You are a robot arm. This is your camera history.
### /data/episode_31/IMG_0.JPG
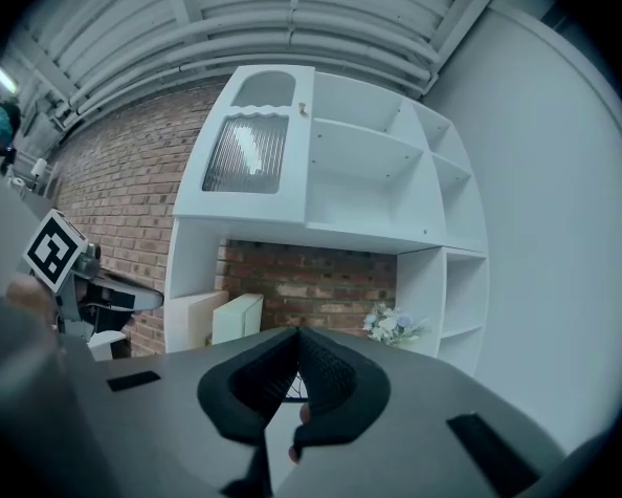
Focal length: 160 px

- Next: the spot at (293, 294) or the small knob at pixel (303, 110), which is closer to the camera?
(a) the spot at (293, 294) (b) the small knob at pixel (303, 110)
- (b)
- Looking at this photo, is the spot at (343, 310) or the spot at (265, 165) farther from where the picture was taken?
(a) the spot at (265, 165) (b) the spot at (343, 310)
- (b)
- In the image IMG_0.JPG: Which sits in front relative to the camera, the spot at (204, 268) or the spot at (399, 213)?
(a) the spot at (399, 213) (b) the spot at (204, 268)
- (b)
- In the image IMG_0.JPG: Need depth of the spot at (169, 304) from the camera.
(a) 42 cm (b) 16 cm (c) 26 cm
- (c)
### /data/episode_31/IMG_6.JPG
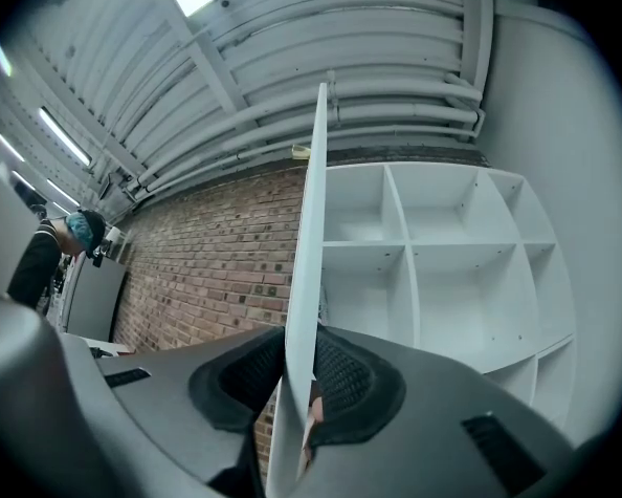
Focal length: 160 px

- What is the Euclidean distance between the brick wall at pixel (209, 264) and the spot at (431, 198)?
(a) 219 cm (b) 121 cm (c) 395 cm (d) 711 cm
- (b)
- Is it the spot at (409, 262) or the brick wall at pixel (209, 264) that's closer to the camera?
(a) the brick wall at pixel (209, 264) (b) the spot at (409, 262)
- (b)
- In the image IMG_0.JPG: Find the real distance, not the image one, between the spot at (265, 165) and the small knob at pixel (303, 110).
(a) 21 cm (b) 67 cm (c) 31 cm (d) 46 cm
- (a)
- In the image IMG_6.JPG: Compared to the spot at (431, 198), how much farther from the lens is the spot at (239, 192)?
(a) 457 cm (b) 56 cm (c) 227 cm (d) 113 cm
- (b)
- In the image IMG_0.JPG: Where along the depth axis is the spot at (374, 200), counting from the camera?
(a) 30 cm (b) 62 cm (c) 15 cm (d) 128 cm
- (b)
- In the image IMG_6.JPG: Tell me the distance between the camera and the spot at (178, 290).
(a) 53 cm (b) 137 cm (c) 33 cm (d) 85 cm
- (d)
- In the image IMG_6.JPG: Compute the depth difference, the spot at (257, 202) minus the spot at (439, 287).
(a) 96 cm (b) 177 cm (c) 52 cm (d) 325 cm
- (c)
